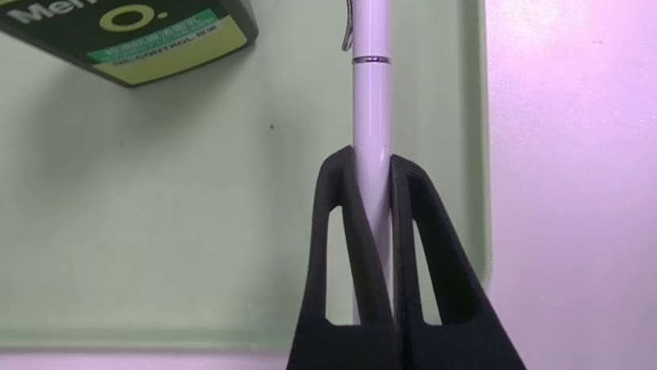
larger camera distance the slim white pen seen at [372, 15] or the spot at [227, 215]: the spot at [227, 215]
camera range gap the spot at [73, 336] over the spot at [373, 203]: 3.8 inches
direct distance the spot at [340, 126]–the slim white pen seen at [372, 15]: 3.7 inches
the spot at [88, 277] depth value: 8.6 inches
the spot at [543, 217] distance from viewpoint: 8.1 inches
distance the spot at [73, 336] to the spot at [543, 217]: 7.9 inches
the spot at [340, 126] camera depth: 8.4 inches
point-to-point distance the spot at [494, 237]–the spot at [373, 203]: 4.2 inches
